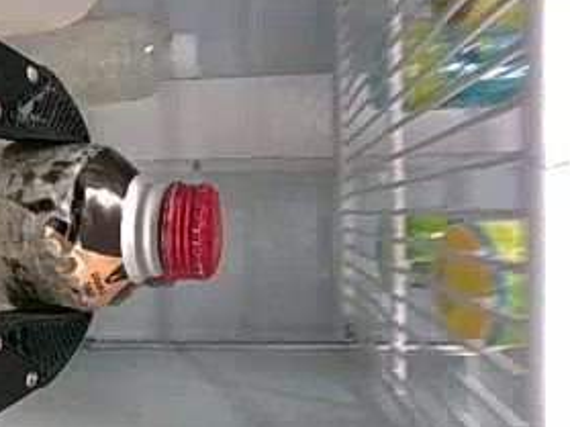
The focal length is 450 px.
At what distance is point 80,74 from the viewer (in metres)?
0.282

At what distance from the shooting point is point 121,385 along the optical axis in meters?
0.333

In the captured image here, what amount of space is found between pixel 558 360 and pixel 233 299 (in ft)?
1.196

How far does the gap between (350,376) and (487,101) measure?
22.8 centimetres

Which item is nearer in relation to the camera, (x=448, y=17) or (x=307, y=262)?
(x=448, y=17)

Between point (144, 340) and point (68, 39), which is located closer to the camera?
point (68, 39)

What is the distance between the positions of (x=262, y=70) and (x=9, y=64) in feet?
1.150

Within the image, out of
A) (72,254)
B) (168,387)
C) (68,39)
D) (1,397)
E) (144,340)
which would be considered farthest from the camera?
(144,340)

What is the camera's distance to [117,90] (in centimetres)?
30.2

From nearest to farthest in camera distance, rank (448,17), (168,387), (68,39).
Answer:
(448,17)
(68,39)
(168,387)

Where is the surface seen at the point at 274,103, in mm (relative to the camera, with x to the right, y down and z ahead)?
(-12, -114, 461)

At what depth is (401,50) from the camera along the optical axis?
284mm

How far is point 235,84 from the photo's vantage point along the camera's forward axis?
0.460 m

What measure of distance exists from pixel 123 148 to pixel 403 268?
1.041 feet

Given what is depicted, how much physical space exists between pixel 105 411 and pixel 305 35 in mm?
392

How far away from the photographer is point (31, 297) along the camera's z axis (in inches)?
6.18

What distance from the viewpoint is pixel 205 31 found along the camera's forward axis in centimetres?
46.5

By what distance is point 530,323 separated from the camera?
0.420 feet

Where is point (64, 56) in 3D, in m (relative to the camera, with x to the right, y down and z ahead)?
(-0.144, -0.103, 0.276)

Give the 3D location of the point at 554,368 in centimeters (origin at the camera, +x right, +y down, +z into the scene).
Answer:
(7.1, 4.1, 12.5)

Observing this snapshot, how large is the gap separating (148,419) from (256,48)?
365 millimetres

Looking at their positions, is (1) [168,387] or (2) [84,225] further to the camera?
(1) [168,387]

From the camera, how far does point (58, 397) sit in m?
0.304
